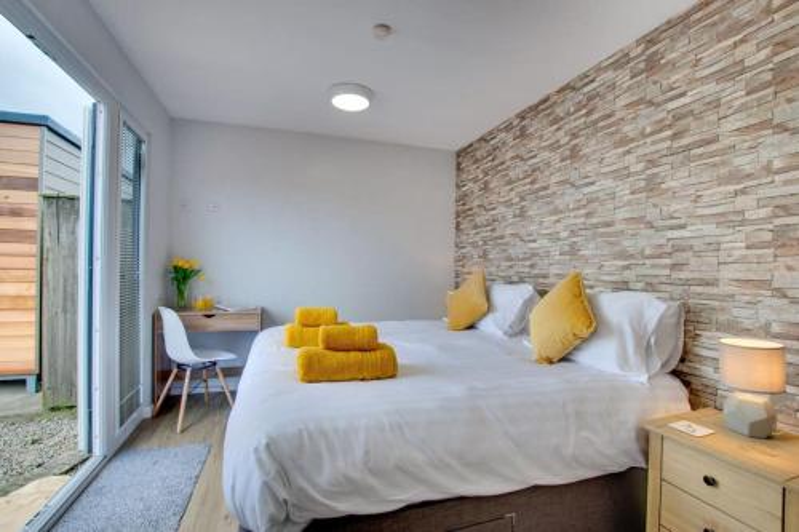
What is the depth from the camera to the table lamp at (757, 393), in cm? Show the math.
Edge pixels: (752, 337), (752, 437)
True span parallel to the image plane ≈ 36.2 cm
Span in pixels = 437 - 337 = 100 px
Focal length ≈ 380 px
Depth = focal length * true span / span in pixels = 380 * 36.2 / 100 = 137.6 cm
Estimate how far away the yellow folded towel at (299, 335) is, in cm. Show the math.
Edge pixels: (283, 335), (319, 335)
True span parallel to the image plane ≈ 21.9 cm
Span in pixels = 319 - 283 = 36 px
Depth = focal length * true span / span in pixels = 380 * 21.9 / 36 = 231.2 cm
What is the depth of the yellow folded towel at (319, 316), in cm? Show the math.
Edge pixels: (294, 317), (338, 317)
True span parallel to the image plane ≈ 29.2 cm
Span in pixels = 338 - 294 = 44 px
Depth = focal length * true span / span in pixels = 380 * 29.2 / 44 = 252.2 cm
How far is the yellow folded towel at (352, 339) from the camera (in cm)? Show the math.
Edge pixels: (318, 337), (378, 337)
True span parallel to the image plane ≈ 27.7 cm
Span in pixels = 378 - 318 = 60 px
Depth = focal length * true span / span in pixels = 380 * 27.7 / 60 = 175.4 cm
